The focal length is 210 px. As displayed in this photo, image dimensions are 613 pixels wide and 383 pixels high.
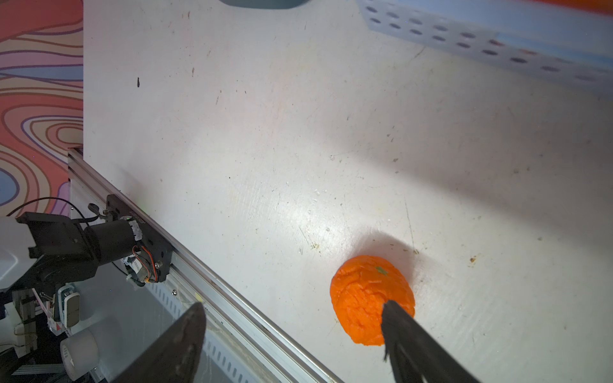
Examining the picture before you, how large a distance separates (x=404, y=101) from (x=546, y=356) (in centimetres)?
19.9

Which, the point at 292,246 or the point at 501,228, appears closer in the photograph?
the point at 501,228

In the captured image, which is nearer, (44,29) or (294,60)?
(294,60)

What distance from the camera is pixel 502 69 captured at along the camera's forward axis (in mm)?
146

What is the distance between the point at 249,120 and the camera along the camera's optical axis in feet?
0.819

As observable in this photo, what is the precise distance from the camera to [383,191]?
190 mm

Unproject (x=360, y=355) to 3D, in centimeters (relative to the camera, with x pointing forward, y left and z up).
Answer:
(21.8, -6.6, -15.6)

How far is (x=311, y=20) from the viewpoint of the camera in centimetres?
20.2

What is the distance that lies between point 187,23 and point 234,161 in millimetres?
182

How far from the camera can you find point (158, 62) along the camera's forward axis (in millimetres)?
314

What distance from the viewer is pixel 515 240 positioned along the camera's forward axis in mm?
152

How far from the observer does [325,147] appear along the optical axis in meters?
0.210

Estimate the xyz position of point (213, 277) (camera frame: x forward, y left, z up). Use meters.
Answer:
(0.311, 0.120, -0.117)

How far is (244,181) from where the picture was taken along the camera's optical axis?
0.867ft

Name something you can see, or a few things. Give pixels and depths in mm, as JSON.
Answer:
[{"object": "bare orange", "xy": [368, 295], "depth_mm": 159}, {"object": "scuffed white table", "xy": [265, 133], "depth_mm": 241}]

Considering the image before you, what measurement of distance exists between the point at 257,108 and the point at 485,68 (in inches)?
7.85

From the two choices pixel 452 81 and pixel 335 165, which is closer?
pixel 452 81

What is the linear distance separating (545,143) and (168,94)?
40.3 cm
